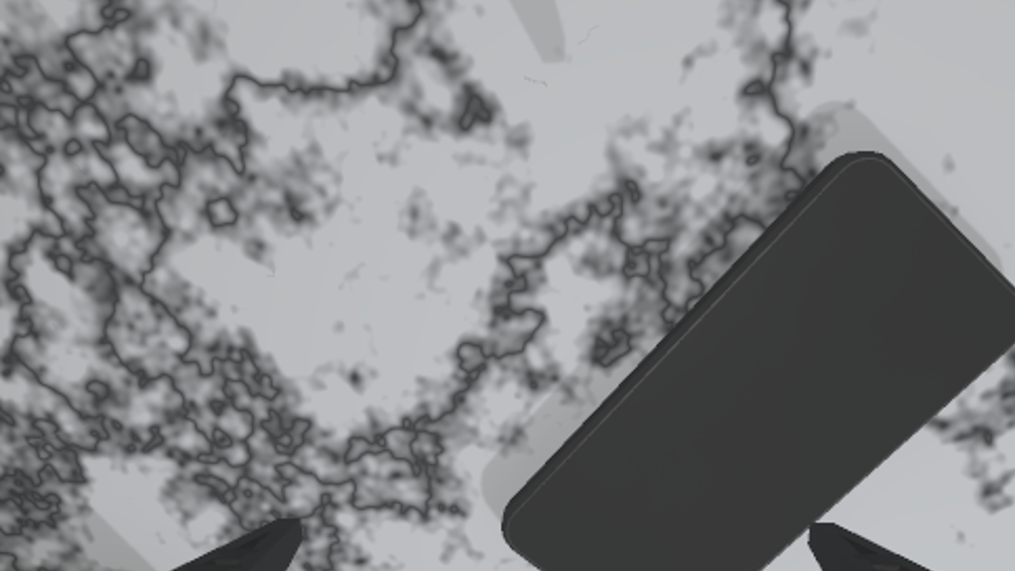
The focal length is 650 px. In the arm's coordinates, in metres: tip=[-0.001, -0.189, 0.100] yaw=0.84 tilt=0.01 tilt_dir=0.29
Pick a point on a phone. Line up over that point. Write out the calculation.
Phone: at (766, 404)
Where the gripper would land: (551, 426)
Error right in the image ≈ 0.057 m
Error up in the image ≈ 0.010 m
Image right, in the arm's axes = (cos(yaw), sin(yaw)) = (cos(0.84), sin(0.84)) = (0.667, 0.745)
Image up, in the arm's axes = (-sin(yaw), cos(yaw)) = (-0.745, 0.667)
Move = error right × image right + error up × image up = 0.057 × (0.667, 0.745) + 0.010 × (-0.745, 0.667) = (0.031, 0.049) m
Goal = tip + move = (-0.001, -0.189) + (0.031, 0.049) = (0.030, -0.140) m
Length of the move = √(0.031² + 0.049²) = 0.058 m
Already lined up (within 0.02 m)? 0.058 ≥ 0.02, so no
